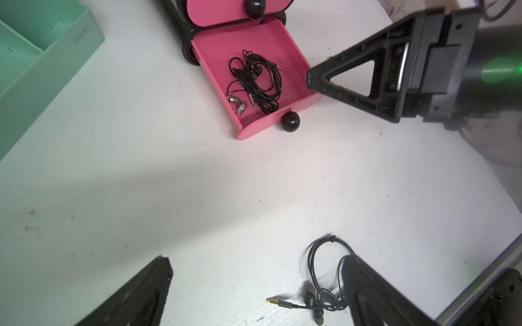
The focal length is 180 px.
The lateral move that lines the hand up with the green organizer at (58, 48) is 23.6cm to the left.
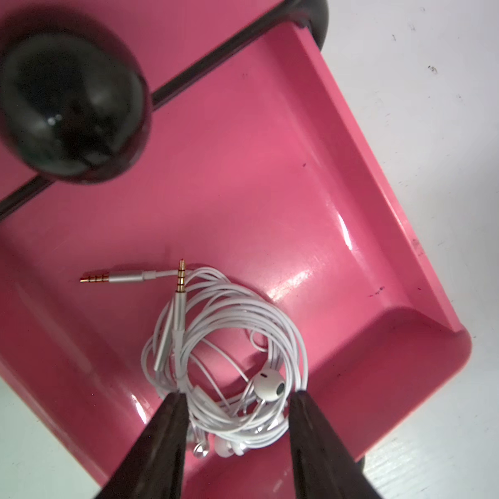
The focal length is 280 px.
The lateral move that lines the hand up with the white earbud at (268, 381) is 1.5cm to the right.
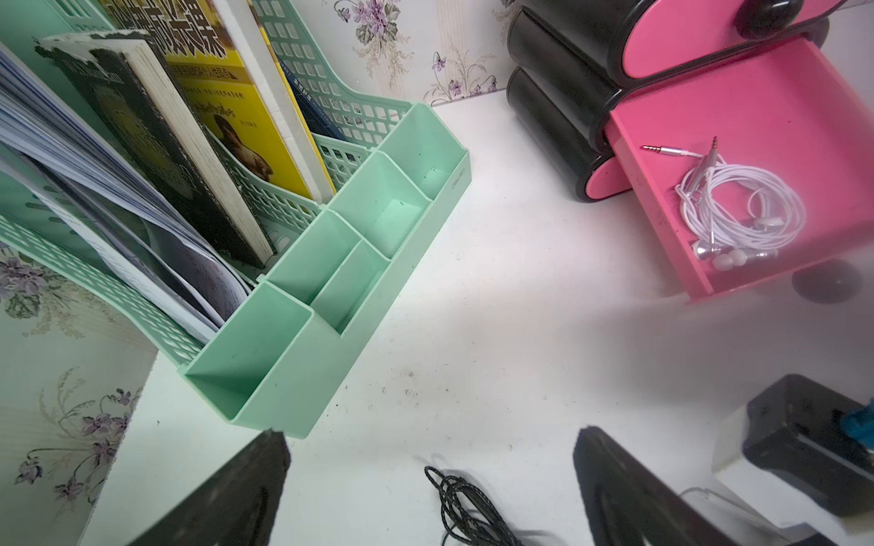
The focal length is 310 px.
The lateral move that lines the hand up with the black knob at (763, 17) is 21.7cm to the right.
